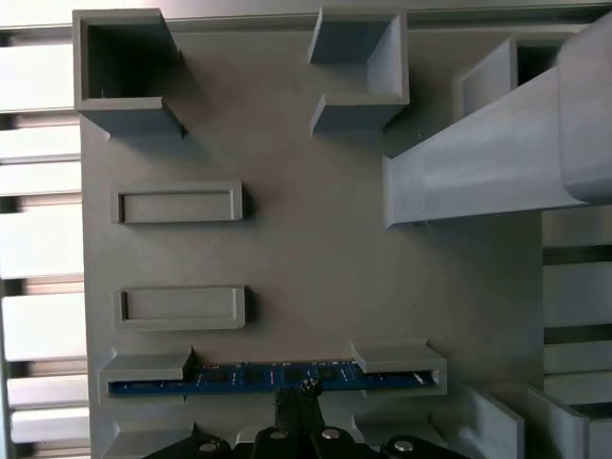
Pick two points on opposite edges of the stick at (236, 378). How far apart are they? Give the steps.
Real size ≈ 13.3 cm
Opposite edges: (114, 382), (431, 373)
Apparent size = sqrt((431 - 114)^2 + (382 - 373)^2) = 317 px
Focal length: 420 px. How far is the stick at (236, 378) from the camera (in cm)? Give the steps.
Depth = focal length * real size / apparent size = 420 * 13.3 / 317 = 17.6 cm
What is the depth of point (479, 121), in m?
0.110
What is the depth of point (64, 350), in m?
0.200
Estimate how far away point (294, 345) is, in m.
0.197
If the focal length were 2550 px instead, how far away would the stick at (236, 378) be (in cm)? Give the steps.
Depth = focal length * real size / apparent size = 2550 * 13.3 / 317 = 107.0 cm
